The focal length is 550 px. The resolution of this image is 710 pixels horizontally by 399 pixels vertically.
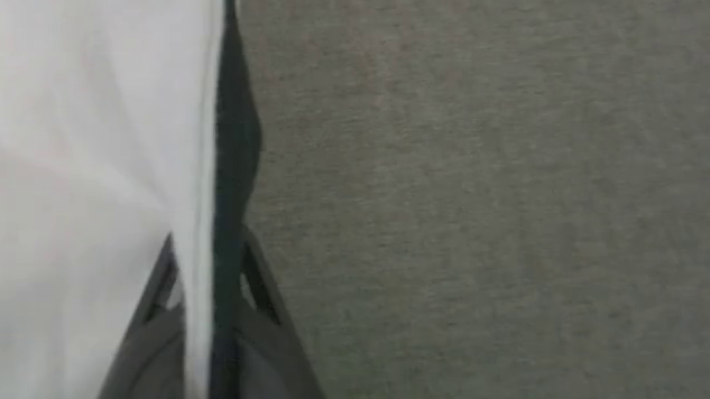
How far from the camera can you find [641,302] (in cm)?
15.4

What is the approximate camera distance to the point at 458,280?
146 mm

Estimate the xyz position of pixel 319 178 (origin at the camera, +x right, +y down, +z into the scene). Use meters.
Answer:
(-0.009, -0.005, 0.146)

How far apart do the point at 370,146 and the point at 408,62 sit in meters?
0.028

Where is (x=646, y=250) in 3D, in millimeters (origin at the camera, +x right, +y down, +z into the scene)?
(69, 12, 157)

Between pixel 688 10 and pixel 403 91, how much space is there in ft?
0.288

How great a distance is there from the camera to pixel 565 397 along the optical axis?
14.5 cm

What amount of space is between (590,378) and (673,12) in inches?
4.18

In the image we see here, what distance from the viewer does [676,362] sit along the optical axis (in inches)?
5.98

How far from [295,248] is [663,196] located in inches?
3.69

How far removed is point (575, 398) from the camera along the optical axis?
0.146 meters

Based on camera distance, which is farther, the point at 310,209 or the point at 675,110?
the point at 675,110

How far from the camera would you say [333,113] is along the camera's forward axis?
152 millimetres

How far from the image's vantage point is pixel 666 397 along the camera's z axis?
0.150 meters

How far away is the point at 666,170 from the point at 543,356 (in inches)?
2.33

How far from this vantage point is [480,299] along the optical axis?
0.146m

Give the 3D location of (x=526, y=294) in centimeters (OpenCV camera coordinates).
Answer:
(4.0, 2.3, 14.9)

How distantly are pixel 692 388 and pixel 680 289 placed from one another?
0.023 m

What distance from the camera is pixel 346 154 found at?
0.149 meters
